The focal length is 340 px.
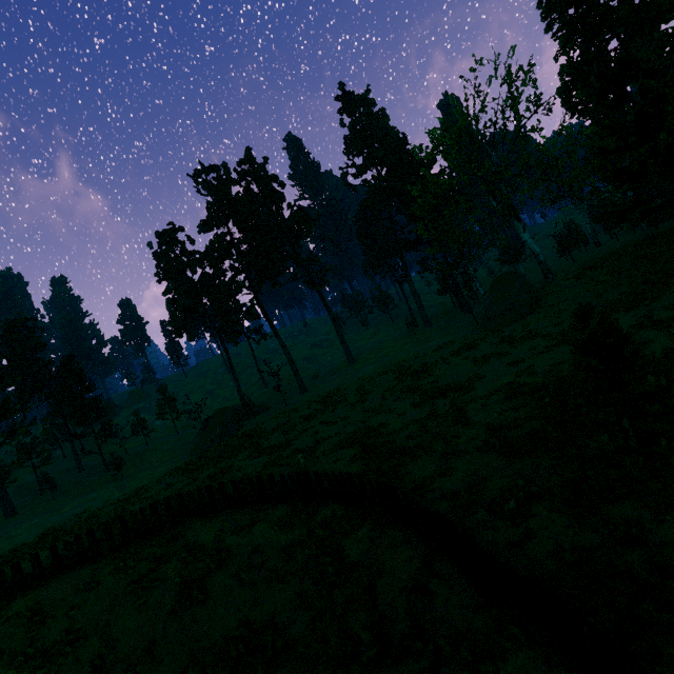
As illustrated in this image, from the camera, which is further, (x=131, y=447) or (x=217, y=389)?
(x=217, y=389)

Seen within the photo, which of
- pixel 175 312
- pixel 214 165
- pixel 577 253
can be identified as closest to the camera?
pixel 175 312

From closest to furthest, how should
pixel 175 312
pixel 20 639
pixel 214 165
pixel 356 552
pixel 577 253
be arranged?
pixel 356 552
pixel 20 639
pixel 175 312
pixel 214 165
pixel 577 253

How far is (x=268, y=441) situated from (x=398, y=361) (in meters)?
17.2

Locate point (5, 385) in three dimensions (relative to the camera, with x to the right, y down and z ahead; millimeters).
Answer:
(-40633, 6008, 41344)

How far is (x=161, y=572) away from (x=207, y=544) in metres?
1.78

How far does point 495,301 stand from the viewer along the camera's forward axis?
3588 cm

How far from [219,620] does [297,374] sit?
1502 inches

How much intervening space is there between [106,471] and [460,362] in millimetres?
46166

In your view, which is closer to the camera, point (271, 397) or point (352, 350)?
point (271, 397)

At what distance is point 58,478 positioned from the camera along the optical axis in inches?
1932

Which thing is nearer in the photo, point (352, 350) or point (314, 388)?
point (314, 388)

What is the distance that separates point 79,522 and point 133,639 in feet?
68.0

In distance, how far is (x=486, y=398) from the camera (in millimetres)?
17094

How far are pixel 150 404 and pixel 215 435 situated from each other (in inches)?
1878

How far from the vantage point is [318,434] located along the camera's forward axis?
23625mm

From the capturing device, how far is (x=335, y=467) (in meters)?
15.6

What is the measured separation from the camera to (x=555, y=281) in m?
34.7

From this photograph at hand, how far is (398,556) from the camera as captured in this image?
865 cm

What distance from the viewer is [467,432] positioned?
14.1 metres

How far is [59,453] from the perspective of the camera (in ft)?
217

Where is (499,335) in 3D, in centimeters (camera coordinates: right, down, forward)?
(1491, -14, 3088)

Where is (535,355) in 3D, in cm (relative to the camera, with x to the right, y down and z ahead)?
(1208, 112, 2050)
